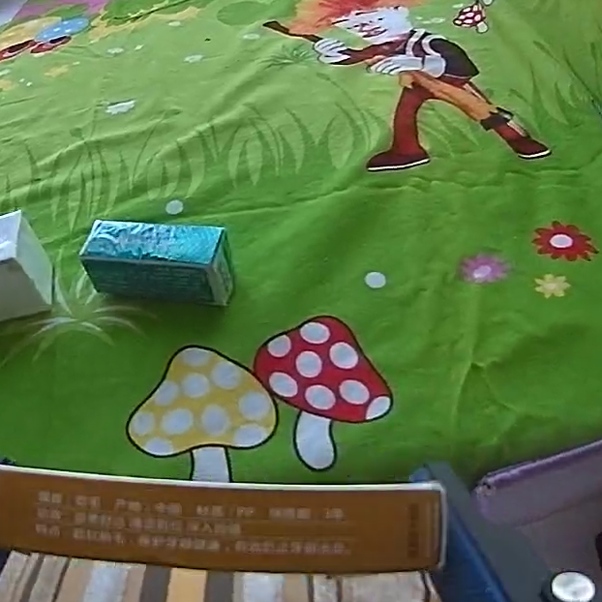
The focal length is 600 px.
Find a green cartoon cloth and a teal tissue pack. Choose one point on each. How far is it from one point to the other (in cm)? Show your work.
Green cartoon cloth: at (452, 157), depth ≈ 32.7 cm
Teal tissue pack: at (130, 257), depth ≈ 27.7 cm
Offset in the image plane ≈ 19.1 cm
Depth offset = 32.7 − 27.7 = 5.0 cm
Distance = √(offset in the image plane² + depth offset²) = √(19.1² + 5.0²) = 19.7 cm
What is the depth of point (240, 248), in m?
0.311
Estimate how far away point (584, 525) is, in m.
0.240
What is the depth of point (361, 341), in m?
0.265
